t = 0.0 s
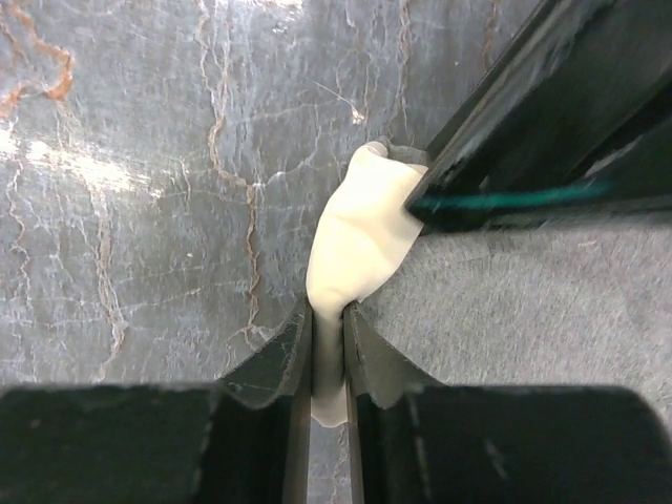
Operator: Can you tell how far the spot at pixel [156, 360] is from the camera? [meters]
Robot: about 0.147 m
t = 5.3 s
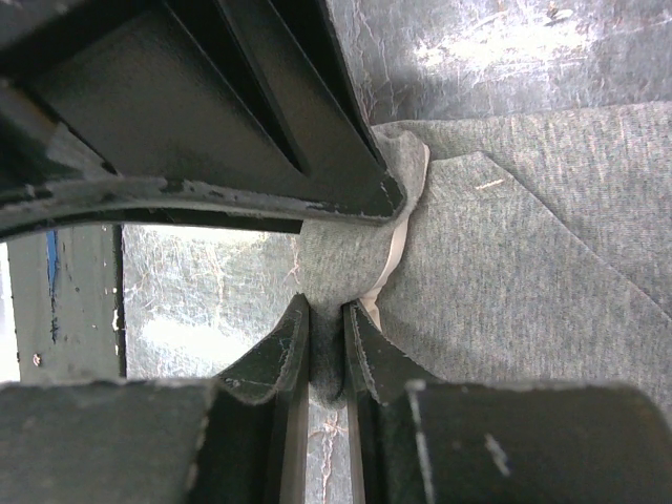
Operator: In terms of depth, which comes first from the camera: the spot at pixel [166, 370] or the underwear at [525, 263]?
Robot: the underwear at [525, 263]
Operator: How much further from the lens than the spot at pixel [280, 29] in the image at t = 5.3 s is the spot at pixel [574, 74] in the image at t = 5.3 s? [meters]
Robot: about 0.025 m
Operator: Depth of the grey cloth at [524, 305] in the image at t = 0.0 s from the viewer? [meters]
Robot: about 0.180 m
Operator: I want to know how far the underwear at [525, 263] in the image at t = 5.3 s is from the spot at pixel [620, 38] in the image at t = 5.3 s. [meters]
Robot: about 0.065 m
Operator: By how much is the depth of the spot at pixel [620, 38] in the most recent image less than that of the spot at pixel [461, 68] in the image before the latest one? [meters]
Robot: 0.032 m
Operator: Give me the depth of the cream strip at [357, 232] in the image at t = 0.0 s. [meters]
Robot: about 0.134 m
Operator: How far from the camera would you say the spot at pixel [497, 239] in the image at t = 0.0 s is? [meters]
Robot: about 0.166 m
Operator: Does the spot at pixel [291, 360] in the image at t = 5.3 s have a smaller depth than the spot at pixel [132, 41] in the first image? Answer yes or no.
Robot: yes
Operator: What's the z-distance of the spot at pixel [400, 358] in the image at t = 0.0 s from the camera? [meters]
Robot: about 0.093 m
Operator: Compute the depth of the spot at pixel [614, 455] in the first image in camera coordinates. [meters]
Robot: about 0.031 m
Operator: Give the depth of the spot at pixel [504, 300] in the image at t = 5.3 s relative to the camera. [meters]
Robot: about 0.127 m
